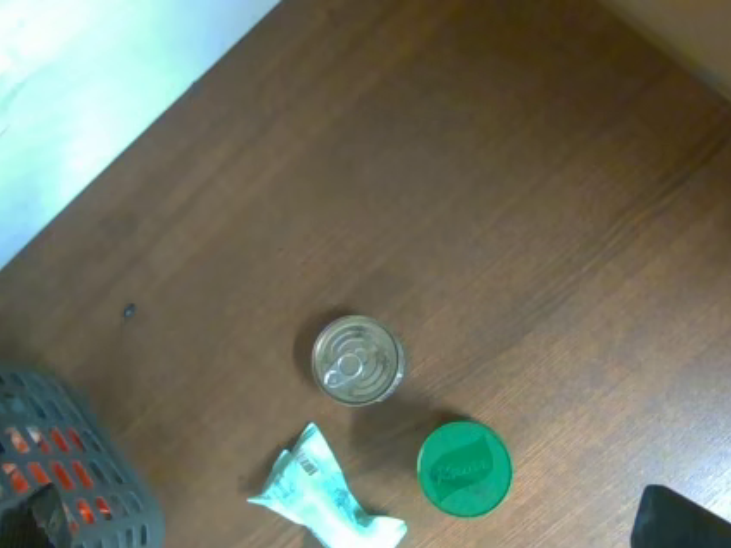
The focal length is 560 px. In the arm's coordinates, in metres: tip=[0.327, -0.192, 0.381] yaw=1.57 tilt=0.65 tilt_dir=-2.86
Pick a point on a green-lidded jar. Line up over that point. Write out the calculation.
Green-lidded jar: pixel (464, 464)
Spot straight below the gripper: (447, 440)
Error right in the image ≈ 0.011 m
Error up in the image ≈ -0.016 m
Image right, in the arm's axes = (cos(yaw), sin(yaw)) = (cos(1.57), sin(1.57)) = (0.001, 1.000)
Image up, in the arm's axes = (-sin(yaw), cos(yaw)) = (-1.000, 0.001)
Move = error right × image right + error up × image up = 0.011 × (0.001, 1.000) + (-0.016) × (-1.000, 0.001) = (0.016, 0.011) m
Goal = tip + move = (0.327, -0.192) + (0.016, 0.011) = (0.343, -0.181) m
Length of the move = √(0.016² + 0.011²) = 0.019 m
Lined up before moving (within 0.02 m)? 0.019 < 0.02, so yes
